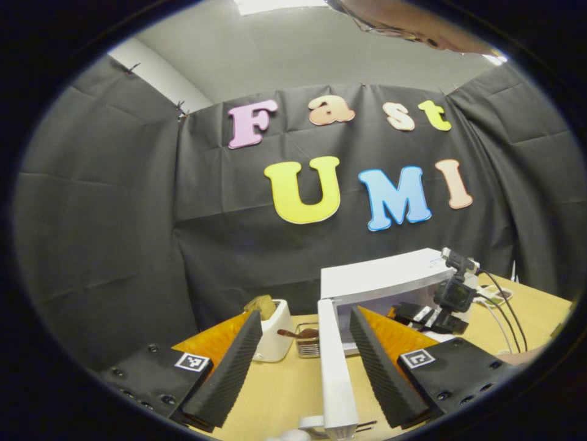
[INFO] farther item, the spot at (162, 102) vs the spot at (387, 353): The spot at (162, 102)
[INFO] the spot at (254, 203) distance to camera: 0.867 m
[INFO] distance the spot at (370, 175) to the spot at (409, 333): 0.901 m
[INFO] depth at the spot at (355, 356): 0.423 m
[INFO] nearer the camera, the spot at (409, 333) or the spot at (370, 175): The spot at (409, 333)
